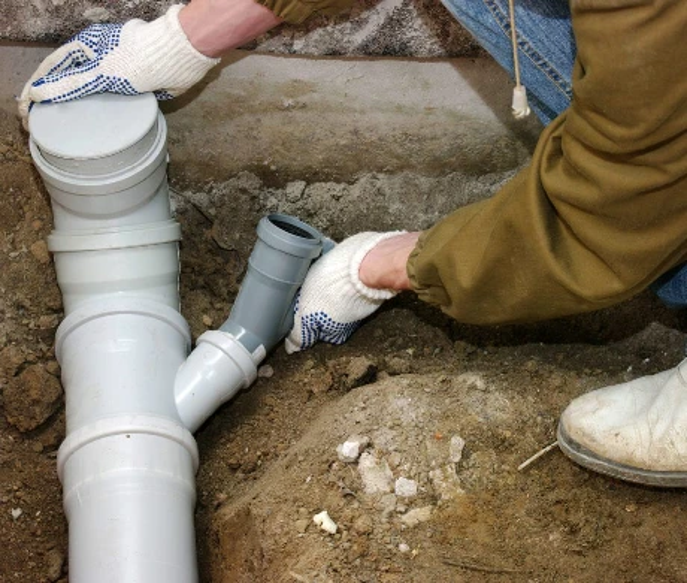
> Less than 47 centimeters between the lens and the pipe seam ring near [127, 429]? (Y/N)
N
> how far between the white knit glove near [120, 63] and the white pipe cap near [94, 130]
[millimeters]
Roughly 64 millimeters in a straight line.
